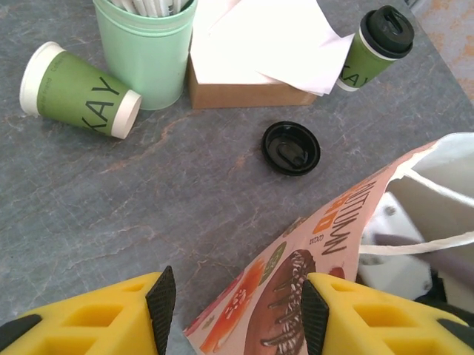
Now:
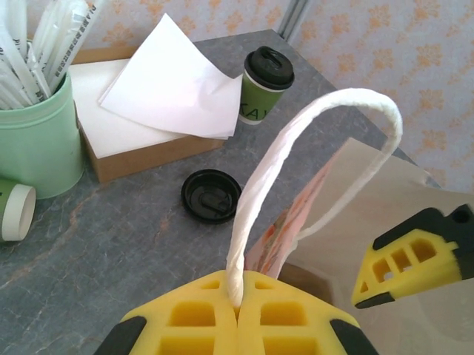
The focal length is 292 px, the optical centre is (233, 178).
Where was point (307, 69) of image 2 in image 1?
[425, 44]
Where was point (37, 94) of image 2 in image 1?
[169, 7]
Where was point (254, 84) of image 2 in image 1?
[365, 46]
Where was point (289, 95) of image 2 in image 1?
[395, 69]
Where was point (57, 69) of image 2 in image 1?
out of view
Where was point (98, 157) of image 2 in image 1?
[199, 82]
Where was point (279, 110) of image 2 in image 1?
[379, 83]
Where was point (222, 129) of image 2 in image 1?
[320, 85]
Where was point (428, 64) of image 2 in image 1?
out of view
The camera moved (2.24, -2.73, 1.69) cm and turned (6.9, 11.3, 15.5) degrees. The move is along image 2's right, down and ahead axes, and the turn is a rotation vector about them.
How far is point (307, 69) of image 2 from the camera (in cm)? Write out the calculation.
In image 1: (425, 44)
Lens distortion: small
Corrected for the turn = (425, 44) rotated by (-6.9, -11.3, -15.5) degrees = (313, 61)
Disparity in y = 61 − 69 = -8 px, too small to triangulate
Depth ≈ 74.2 cm
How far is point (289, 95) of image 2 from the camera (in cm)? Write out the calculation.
In image 1: (395, 69)
Lens distortion: small
Corrected for the turn = (395, 69) rotated by (-6.9, -11.3, -15.5) degrees = (296, 86)
Disparity in y = 86 − 95 = -9 px, too small to triangulate
Depth ≈ 65.6 cm
